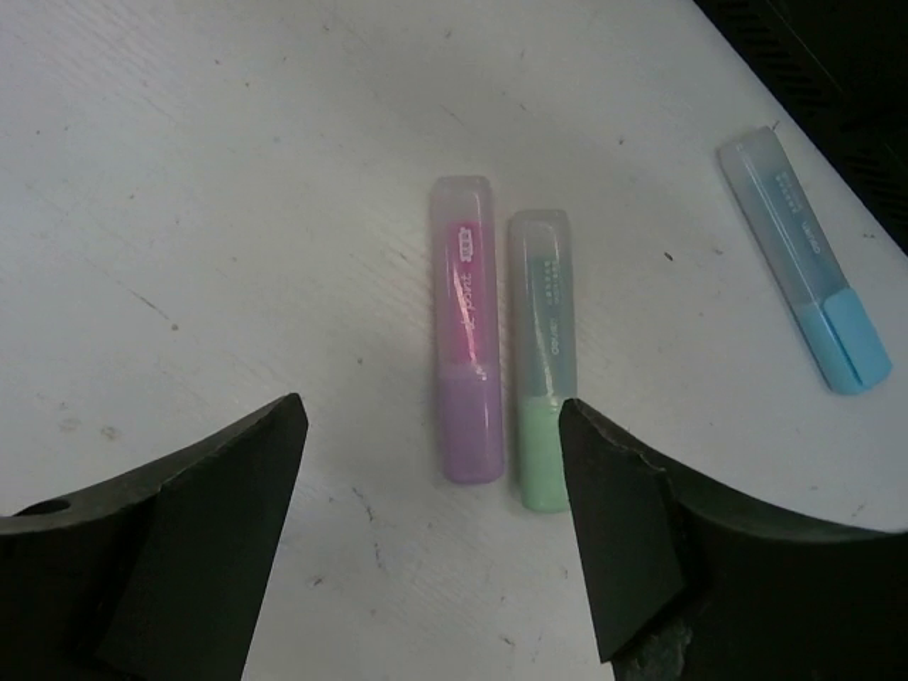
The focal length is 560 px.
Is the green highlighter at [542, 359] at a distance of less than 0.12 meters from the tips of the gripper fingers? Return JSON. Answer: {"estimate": true}
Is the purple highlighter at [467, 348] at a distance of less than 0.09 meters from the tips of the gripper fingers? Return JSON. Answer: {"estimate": true}
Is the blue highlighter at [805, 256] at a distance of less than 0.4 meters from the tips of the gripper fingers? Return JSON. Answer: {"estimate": true}
